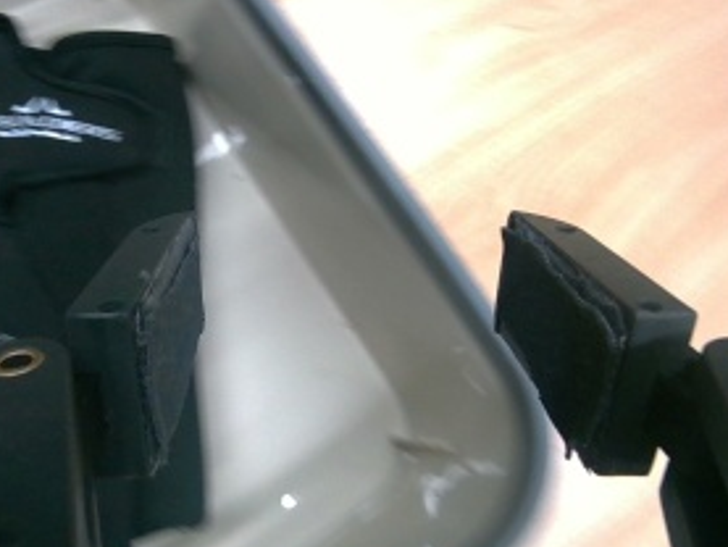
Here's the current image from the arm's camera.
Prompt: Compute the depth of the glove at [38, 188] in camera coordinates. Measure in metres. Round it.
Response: ~0.18 metres.

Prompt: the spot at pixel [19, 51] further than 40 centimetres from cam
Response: No.

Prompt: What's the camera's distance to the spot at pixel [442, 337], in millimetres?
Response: ~173 millimetres.

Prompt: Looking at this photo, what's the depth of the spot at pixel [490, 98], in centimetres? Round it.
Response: ~28 centimetres.

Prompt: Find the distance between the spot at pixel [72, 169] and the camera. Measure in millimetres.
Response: ~184 millimetres.

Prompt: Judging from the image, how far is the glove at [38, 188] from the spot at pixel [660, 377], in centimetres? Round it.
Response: ~18 centimetres.

